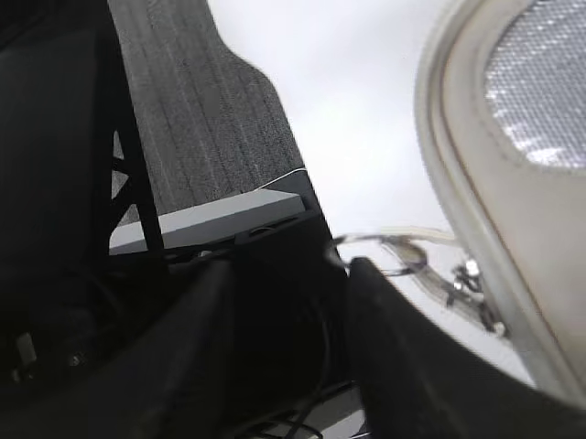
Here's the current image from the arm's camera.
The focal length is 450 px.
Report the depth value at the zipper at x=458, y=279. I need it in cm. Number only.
24.6
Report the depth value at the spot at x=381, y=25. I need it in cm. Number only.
27.3
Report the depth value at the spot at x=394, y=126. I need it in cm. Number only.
26.6
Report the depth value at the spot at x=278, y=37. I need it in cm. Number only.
30.0
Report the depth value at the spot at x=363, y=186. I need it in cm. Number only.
27.1
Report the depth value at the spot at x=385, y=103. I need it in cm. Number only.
26.9
